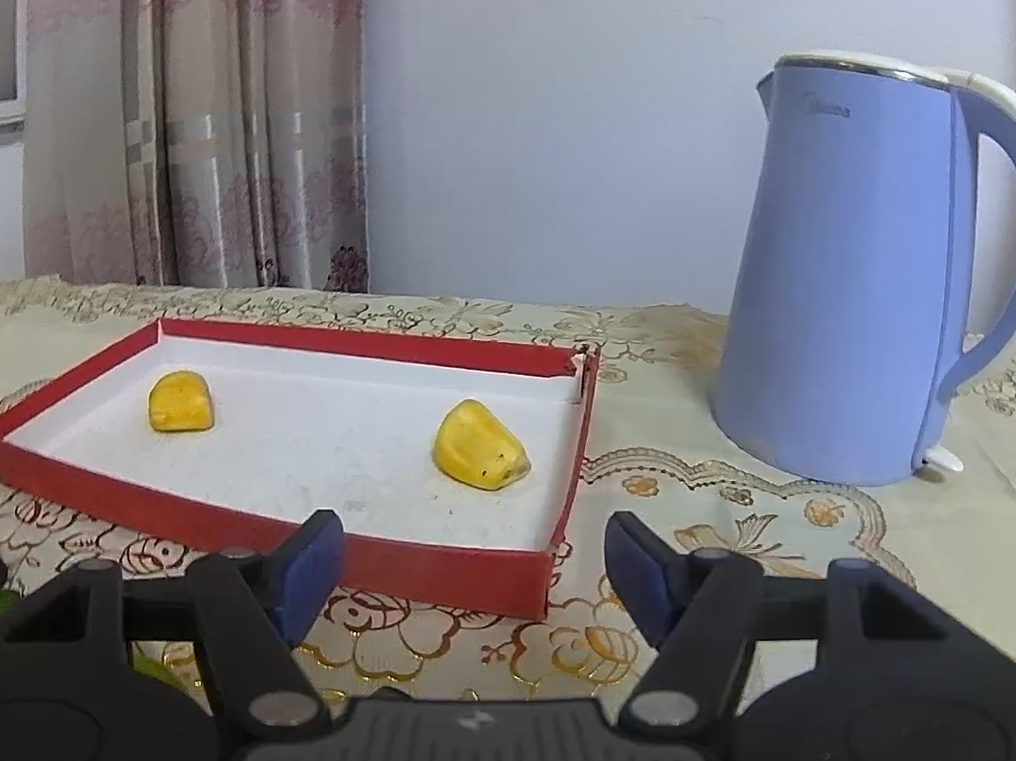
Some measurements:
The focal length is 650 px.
Would a gripper nudging the blue electric kettle straight to the image's vertical midline push it right or left? -> Left
If you extend the line from the blue electric kettle through the yellow pod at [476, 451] beyond the yellow pod, does it keep heading left or right horizontally? -> Left
